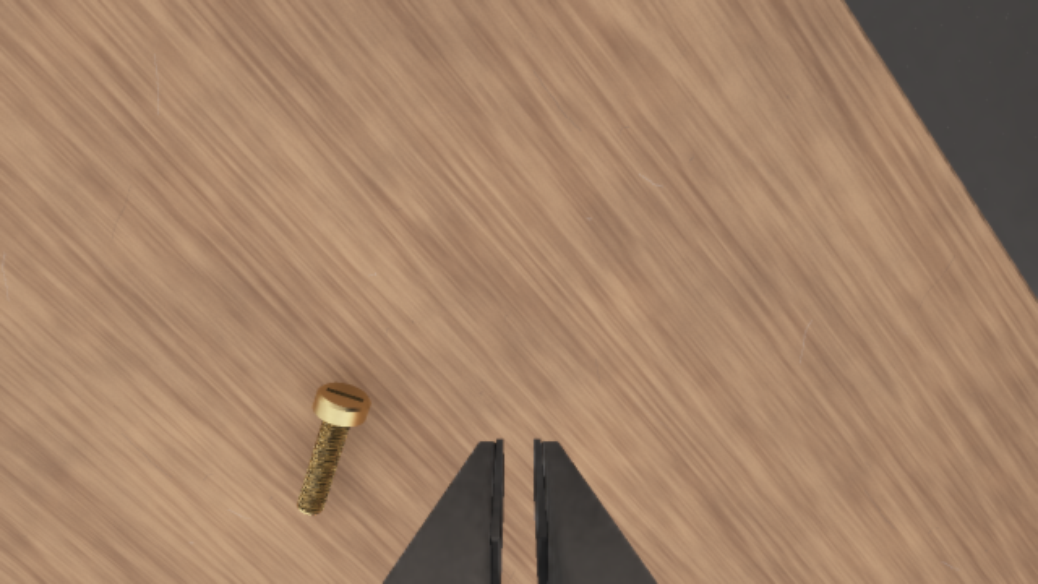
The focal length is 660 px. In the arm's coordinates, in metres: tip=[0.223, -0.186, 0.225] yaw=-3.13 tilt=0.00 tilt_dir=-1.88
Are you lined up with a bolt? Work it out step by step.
Bolt: pixel (338, 417)
Where the gripper would land: (517, 288)
Error right in the picture ≈ -0.072 m
Error up in the picture ≈ -0.047 m
Picture right, in the arm's axes = (cos(yaw), sin(yaw)) = (cos(-3.13), sin(-3.13)) = (-1.000, -0.012)
Picture up, in the arm's axes = (-sin(yaw), cos(yaw)) = (0.012, -1.000)
Move = error right × picture right + error up × picture up = -0.072 × (-1.000, -0.012) + (-0.047) × (0.012, -1.000) = (0.071, 0.048) m
Goal = tip + move = (0.223, -0.186) + (0.071, 0.048) = (0.294, -0.138) m
Distance to move = √(0.071² + 0.048²) = 0.086 m
Lined up (within 0.02 m)? 0.086 ≥ 0.02, so no
